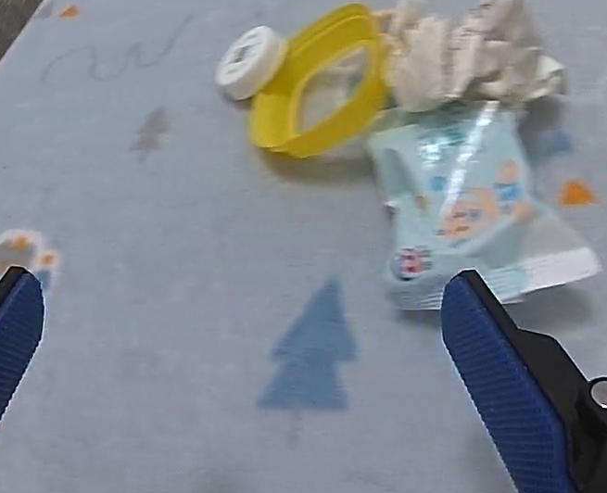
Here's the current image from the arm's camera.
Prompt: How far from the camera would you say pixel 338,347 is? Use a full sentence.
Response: Measured from the camera, pixel 338,347 is 8.2 inches away.

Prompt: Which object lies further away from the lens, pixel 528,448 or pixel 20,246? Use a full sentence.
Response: Between pixel 528,448 and pixel 20,246, the object deeper in the scene is pixel 20,246.

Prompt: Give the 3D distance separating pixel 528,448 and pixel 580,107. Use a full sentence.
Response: A string stretched from pixel 528,448 to pixel 580,107 would measure 8.5 inches.

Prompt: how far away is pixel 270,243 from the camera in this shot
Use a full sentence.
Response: The range from the camera to pixel 270,243 is 9.3 inches.

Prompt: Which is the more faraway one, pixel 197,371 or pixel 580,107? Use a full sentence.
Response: Between pixel 197,371 and pixel 580,107, the greater distance from the camera belongs to pixel 580,107.

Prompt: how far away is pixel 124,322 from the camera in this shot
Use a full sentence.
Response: The camera sees pixel 124,322 at a depth of 8.8 inches.

